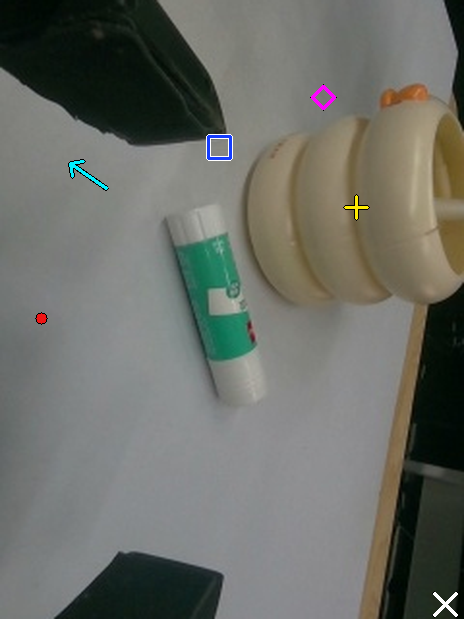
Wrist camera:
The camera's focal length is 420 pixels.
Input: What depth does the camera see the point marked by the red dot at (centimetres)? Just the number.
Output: 15.2
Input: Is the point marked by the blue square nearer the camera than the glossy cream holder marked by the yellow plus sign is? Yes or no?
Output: No
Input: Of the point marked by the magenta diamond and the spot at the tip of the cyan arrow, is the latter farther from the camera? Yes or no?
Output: No
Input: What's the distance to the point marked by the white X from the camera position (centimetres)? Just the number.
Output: 141.1
